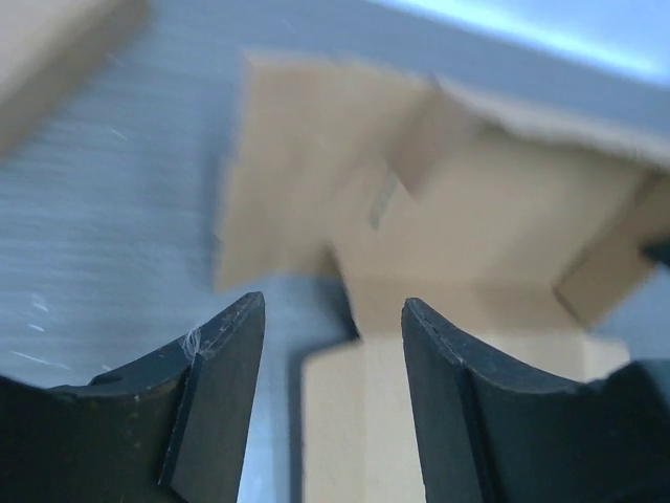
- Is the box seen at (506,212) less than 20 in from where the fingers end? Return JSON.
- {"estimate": true}
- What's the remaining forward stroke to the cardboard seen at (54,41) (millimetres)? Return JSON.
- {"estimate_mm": 206}
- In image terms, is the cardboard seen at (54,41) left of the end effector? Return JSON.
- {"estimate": true}
